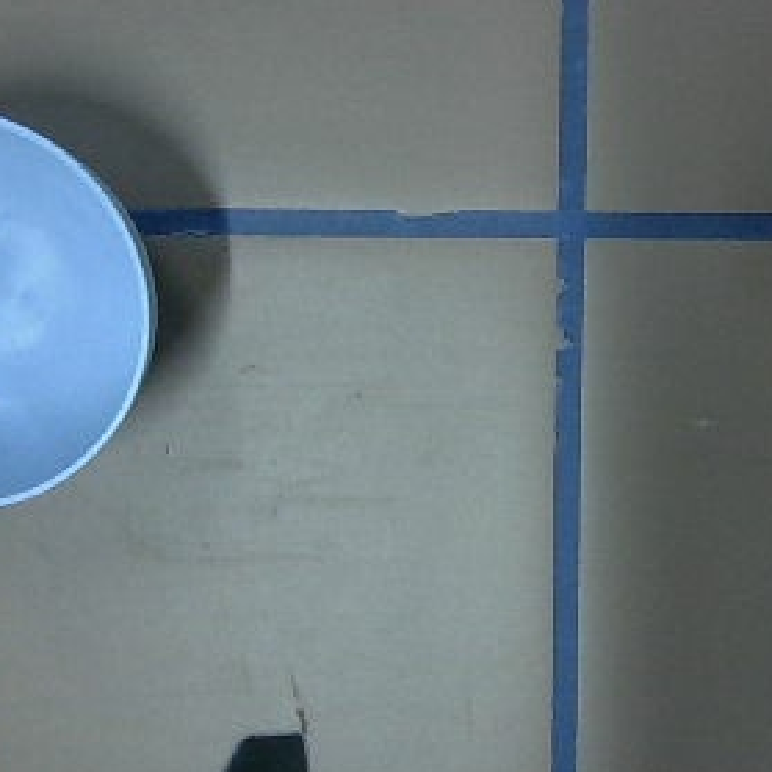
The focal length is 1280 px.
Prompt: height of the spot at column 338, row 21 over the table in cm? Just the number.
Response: 0

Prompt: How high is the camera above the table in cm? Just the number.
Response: 47

